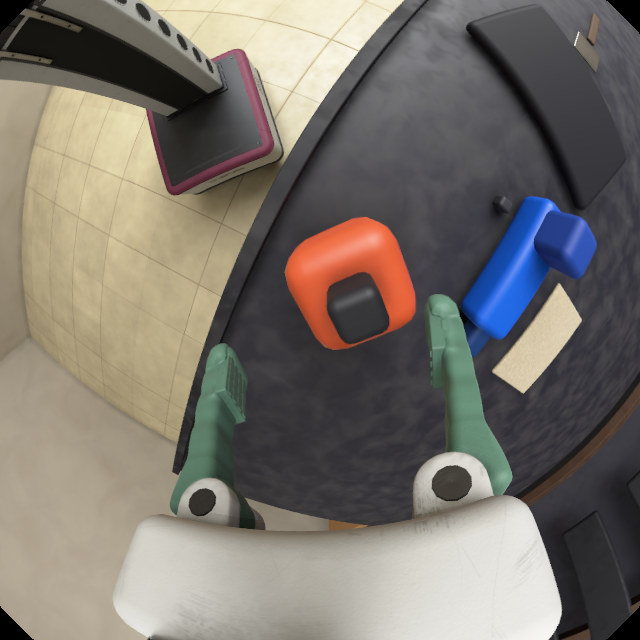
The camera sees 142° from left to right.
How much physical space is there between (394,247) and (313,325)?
0.083 m

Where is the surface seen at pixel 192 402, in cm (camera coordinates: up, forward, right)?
(-12.2, 33.7, -18.8)

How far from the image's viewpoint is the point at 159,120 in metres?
0.547

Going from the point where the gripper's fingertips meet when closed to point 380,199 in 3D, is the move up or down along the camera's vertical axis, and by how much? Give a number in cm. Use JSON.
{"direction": "up", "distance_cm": 12.6}

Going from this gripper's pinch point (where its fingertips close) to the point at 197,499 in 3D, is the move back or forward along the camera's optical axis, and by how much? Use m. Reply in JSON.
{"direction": "back", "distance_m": 0.081}

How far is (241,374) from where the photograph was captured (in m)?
0.136

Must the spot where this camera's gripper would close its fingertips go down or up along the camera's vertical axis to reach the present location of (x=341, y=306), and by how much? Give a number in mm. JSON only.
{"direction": "up", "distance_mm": 20}

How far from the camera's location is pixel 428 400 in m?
0.334

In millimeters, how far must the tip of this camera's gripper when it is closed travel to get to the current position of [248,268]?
146

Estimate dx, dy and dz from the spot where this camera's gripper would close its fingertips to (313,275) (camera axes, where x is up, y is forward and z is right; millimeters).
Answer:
(42, 38, -9)

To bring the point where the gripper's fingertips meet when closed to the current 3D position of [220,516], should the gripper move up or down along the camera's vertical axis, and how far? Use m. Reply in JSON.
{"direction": "down", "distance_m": 0.038}

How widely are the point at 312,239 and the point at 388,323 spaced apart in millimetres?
95

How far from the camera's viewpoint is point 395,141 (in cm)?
19.5

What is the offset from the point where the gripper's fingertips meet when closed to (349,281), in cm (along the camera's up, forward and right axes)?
(3.7, 2.7, 1.4)

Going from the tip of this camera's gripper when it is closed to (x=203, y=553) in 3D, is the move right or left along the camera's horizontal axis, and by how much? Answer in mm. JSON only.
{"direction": "left", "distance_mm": 27}

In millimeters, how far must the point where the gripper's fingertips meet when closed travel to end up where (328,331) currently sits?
58

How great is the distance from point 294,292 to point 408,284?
0.084 meters

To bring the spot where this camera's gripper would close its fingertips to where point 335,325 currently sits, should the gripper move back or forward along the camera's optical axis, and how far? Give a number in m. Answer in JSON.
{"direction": "forward", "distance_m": 0.019}

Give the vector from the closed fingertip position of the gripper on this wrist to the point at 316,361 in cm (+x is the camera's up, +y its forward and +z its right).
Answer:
(-3.8, 17.3, -0.9)

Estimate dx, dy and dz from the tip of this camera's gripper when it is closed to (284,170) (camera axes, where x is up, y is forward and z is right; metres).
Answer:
(0.144, 0.066, -0.036)
